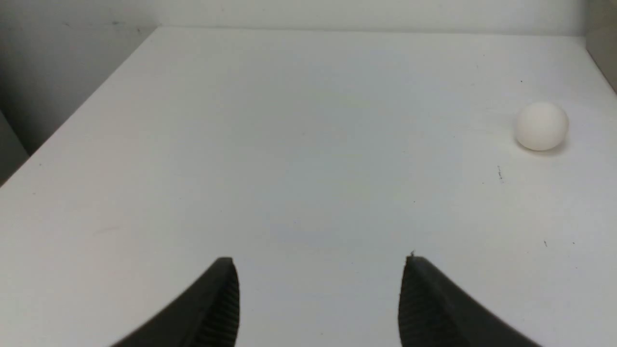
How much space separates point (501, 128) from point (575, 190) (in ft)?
0.28

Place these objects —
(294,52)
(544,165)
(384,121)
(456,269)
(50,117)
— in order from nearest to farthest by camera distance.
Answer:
(456,269) < (544,165) < (384,121) < (294,52) < (50,117)

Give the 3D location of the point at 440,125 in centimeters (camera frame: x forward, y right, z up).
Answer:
(39.6, 11.8, 4.9)

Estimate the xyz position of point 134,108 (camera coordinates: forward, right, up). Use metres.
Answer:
(0.432, -0.175, 0.070)

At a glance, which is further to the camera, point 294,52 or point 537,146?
point 294,52

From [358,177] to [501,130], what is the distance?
0.468ft

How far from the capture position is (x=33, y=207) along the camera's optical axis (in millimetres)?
328

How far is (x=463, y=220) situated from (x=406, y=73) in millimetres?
216

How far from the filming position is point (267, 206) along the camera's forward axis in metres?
0.32

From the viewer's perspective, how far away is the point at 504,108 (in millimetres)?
413

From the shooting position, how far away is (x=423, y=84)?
451 millimetres

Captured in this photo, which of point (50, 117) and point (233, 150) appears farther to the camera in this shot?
point (50, 117)

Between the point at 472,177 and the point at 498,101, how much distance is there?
0.396 feet

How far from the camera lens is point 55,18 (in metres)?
0.59

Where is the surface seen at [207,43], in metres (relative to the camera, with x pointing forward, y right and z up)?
(0.542, -0.129, 0.169)

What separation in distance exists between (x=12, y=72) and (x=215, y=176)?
516mm

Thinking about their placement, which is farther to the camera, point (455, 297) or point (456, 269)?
point (456, 269)

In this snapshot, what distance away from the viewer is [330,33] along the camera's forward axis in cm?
55.6

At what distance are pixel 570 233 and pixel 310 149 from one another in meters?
0.20

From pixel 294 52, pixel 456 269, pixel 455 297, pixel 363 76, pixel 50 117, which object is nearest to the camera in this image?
pixel 455 297

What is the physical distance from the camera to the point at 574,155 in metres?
0.36

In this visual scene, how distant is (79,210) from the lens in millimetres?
326

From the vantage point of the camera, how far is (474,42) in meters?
0.52
